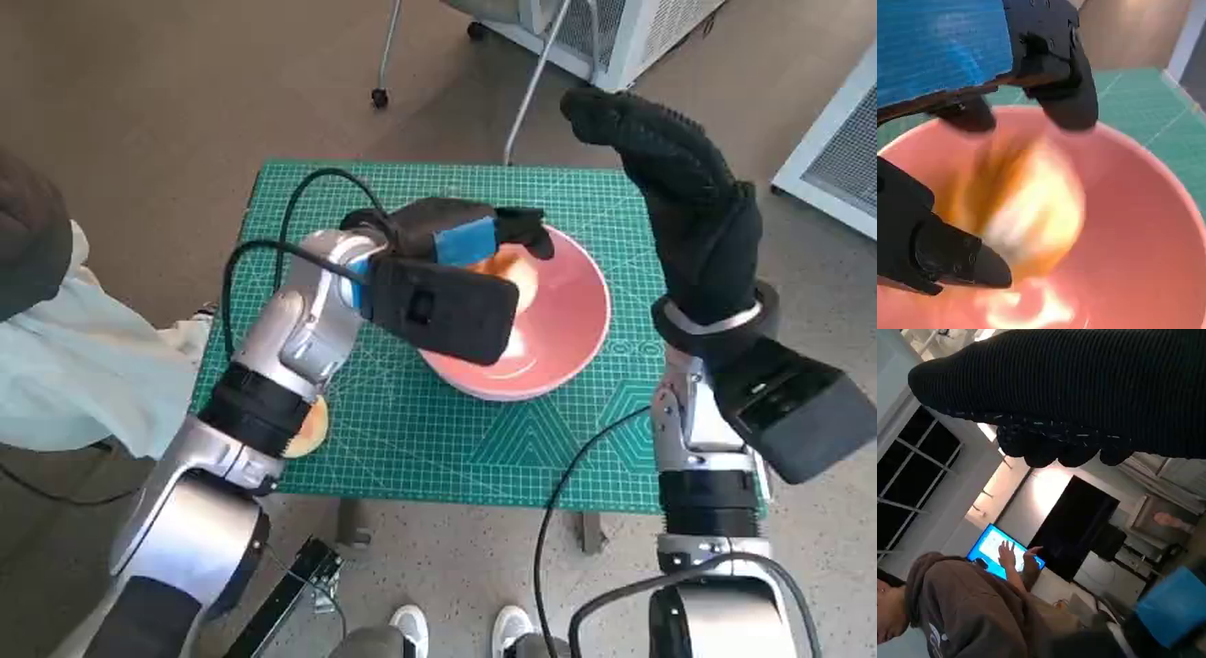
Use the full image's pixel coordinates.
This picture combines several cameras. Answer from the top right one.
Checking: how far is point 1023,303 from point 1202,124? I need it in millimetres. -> about 306 mm
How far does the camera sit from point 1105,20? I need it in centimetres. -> about 152.6 cm
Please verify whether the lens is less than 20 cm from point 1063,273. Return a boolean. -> false
